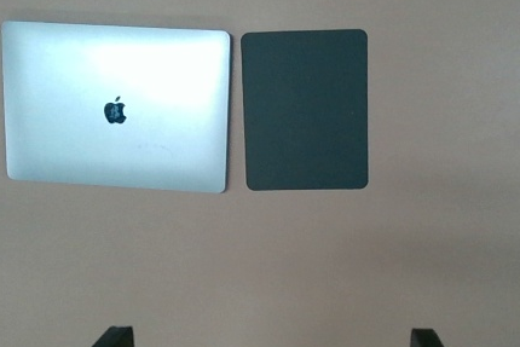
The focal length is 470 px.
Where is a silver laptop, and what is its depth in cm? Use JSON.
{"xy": [113, 104], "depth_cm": 62.0}
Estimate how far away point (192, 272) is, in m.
0.659
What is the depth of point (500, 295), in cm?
65.0
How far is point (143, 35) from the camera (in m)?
0.606
